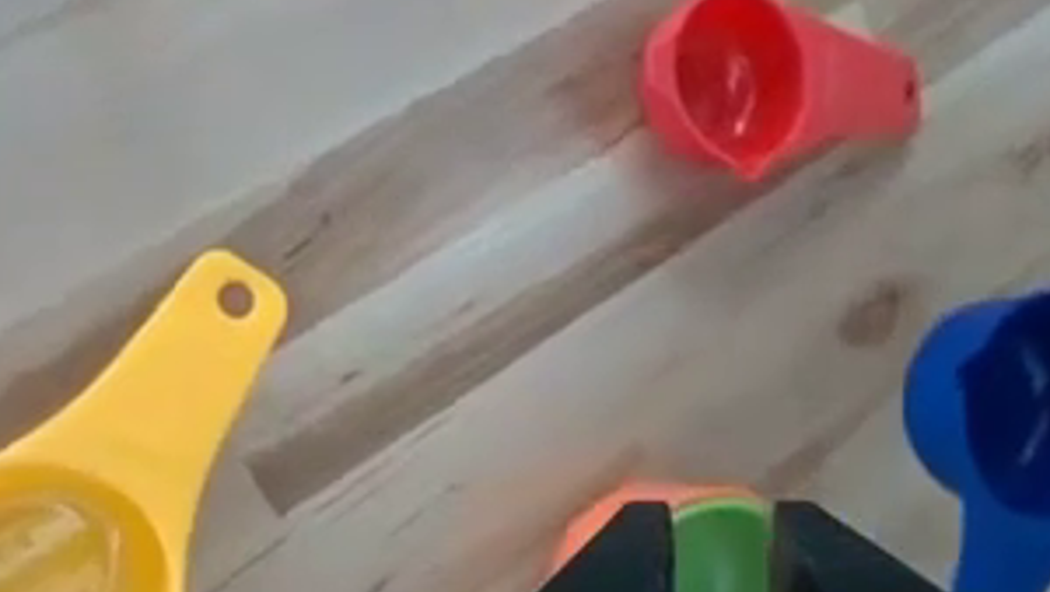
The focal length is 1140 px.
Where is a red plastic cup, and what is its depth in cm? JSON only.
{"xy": [768, 85], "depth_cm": 40.1}
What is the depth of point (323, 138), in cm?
34.9
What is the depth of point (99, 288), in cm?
32.3
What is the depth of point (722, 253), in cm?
41.3
